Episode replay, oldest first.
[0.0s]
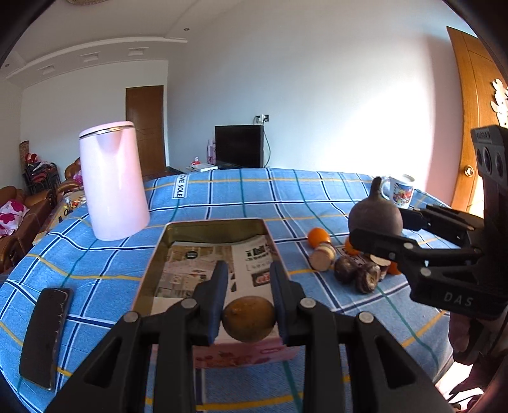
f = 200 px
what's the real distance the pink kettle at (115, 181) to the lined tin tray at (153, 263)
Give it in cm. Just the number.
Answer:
19.0
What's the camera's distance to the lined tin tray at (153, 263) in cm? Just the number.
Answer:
20.1
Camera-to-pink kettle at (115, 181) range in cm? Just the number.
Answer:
28.1
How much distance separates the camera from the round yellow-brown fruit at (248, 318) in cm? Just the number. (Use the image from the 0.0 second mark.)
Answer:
8.2
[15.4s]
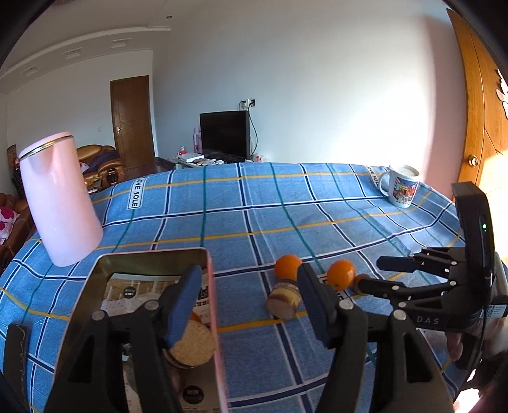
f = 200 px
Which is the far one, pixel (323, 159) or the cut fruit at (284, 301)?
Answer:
pixel (323, 159)
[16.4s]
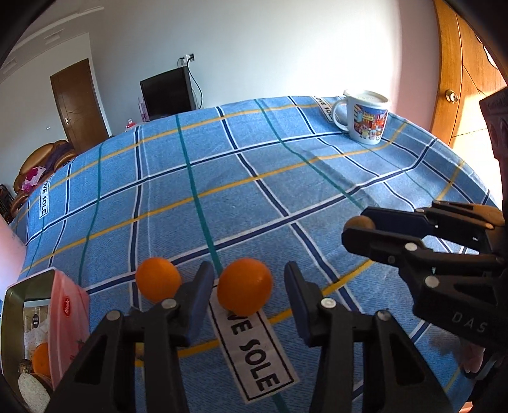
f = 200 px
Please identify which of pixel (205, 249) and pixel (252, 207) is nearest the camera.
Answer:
pixel (205, 249)
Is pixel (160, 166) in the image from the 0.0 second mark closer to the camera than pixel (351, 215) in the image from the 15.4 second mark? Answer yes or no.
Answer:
no
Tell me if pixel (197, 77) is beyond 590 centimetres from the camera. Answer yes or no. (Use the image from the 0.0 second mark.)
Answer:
no
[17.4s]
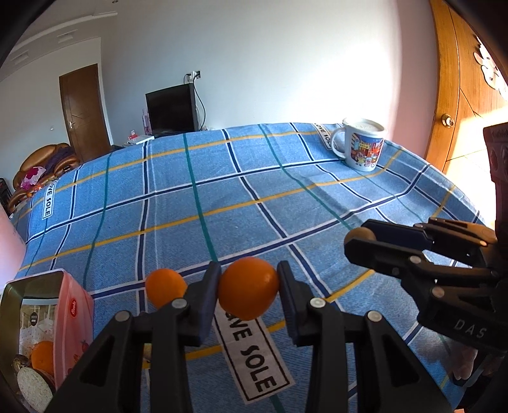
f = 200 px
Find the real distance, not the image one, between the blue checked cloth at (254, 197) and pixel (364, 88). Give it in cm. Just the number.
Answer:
102.1
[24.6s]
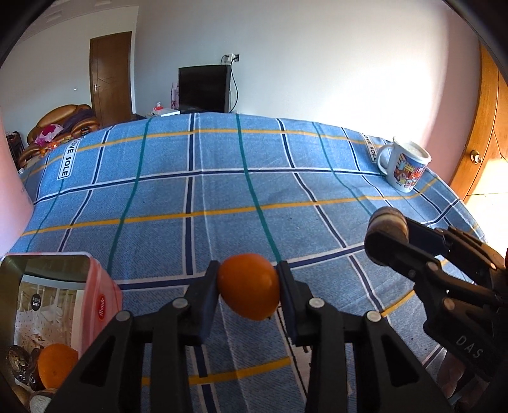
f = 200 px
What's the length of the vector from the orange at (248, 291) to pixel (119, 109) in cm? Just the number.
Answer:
451.3
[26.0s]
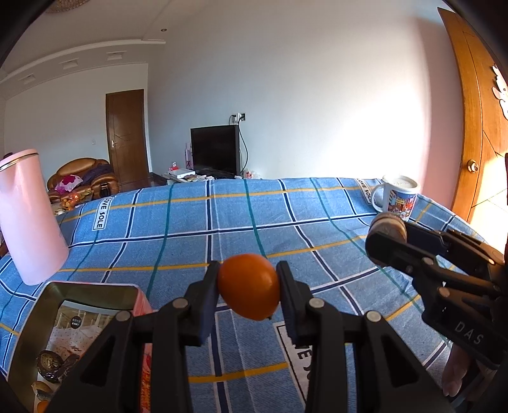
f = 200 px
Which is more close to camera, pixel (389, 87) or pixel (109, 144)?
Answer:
pixel (389, 87)
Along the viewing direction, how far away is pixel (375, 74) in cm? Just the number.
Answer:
70.8
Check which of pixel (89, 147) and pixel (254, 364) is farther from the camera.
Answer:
pixel (89, 147)
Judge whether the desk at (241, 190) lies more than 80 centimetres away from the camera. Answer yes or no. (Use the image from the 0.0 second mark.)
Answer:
no
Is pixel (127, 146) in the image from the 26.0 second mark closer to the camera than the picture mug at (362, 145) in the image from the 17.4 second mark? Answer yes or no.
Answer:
no
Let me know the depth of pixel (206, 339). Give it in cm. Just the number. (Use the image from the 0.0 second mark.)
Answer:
6.4
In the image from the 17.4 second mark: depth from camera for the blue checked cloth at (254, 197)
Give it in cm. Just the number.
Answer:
26.6
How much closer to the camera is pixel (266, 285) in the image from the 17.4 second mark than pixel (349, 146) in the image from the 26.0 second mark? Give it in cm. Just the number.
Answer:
93.6
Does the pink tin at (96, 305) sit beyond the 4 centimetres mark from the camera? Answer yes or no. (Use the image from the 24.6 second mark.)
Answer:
yes
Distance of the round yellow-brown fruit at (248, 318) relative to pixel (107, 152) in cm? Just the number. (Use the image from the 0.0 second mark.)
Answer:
33.1
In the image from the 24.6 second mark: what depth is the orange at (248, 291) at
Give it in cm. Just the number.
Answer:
9.4
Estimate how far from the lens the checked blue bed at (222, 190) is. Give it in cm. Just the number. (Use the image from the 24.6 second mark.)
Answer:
23.8
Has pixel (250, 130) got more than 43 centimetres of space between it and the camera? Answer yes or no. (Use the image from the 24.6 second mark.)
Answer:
no
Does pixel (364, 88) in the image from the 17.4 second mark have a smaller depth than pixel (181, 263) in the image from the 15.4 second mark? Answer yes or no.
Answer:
no
